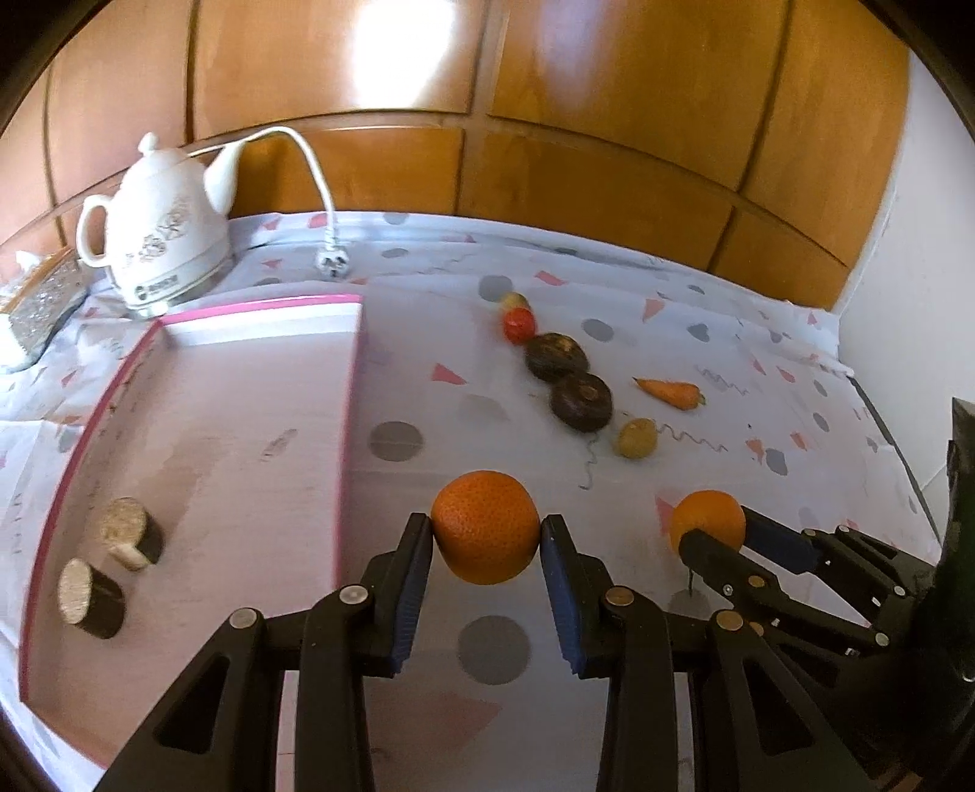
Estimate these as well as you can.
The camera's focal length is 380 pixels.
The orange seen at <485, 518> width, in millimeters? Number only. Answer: 34
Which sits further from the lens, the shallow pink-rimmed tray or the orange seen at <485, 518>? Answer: shallow pink-rimmed tray
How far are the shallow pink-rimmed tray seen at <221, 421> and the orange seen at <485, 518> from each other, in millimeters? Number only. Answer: 179
